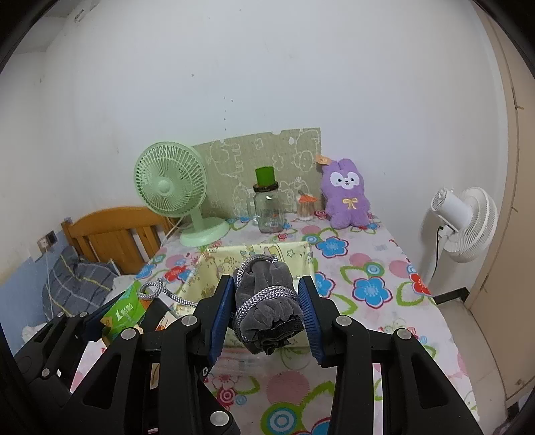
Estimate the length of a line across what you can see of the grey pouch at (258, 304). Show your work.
True span ≈ 3.4 cm
Opposite edges: (235, 304), (299, 304)
Span in pixels = 299 - 235 = 64 px
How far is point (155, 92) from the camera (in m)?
0.545
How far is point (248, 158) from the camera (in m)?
0.653
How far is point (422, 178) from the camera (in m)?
0.604
